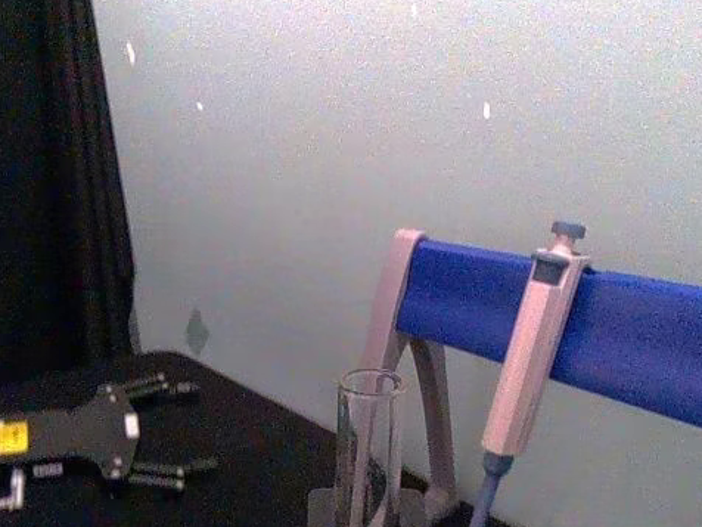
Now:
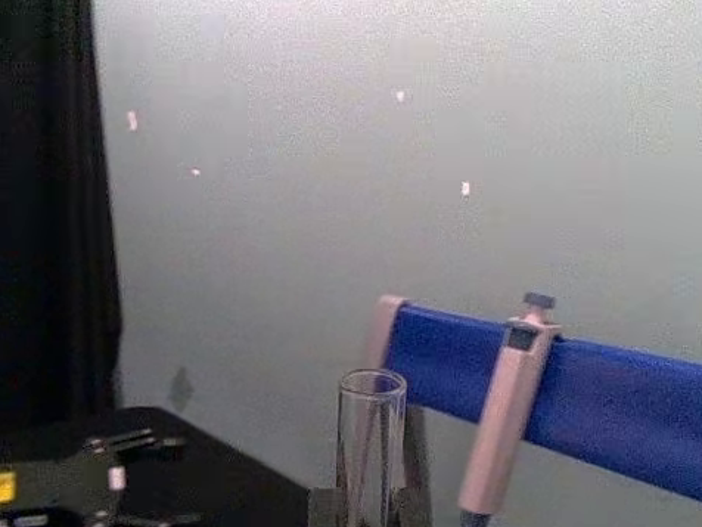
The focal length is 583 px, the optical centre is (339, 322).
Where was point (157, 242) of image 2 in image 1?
[164, 182]
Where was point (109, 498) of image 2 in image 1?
[125, 445]
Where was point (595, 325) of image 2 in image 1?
[627, 255]
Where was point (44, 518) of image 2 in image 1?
[60, 467]
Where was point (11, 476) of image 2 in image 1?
[24, 425]
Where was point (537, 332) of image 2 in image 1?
[566, 264]
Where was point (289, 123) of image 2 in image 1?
[295, 46]
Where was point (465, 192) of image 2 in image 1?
[485, 115]
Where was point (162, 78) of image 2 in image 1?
[159, 4]
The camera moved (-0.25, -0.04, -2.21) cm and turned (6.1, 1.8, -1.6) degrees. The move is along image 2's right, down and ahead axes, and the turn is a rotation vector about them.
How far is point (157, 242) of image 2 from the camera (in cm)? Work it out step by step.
In image 1: (164, 182)
Lens distortion: small
Corrected for the turn = (164, 182) rotated by (-6.1, -1.8, 1.6) degrees = (151, 240)
Parallax in x = 151 - 157 = -6 px, too small to triangulate
Depth by eye ≈ 90.5 cm
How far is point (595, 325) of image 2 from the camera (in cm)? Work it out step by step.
In image 1: (627, 255)
Lens distortion: small
Corrected for the turn = (627, 255) rotated by (-6.1, -1.8, 1.6) degrees = (604, 326)
Parallax in x = 604 - 595 = 9 px, too small to triangulate
Depth by eye ≈ 44.5 cm
